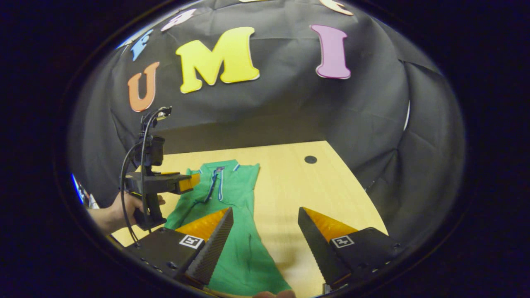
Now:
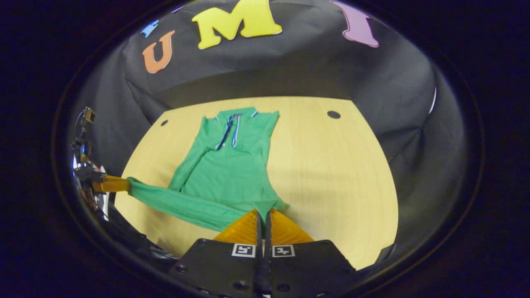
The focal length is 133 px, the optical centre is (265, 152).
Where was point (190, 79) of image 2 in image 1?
[174, 126]
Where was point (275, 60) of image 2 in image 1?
[253, 112]
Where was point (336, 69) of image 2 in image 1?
[310, 114]
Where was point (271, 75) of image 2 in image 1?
[250, 127]
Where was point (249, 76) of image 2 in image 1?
[229, 128]
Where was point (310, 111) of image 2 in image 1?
[288, 159]
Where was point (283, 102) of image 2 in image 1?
[263, 153]
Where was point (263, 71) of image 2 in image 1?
[242, 122]
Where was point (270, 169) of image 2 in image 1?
[257, 219]
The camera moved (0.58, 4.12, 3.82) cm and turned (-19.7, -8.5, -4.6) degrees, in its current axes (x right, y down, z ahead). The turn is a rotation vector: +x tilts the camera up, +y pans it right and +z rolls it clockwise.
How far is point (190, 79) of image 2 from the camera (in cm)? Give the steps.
Match in image 1: (174, 126)
Lens distortion: too large to triangulate
Estimated depth ≈ 47.0 cm
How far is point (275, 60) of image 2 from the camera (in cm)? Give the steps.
Match in image 1: (253, 112)
Lens distortion: too large to triangulate
Estimated depth ≈ 38.0 cm
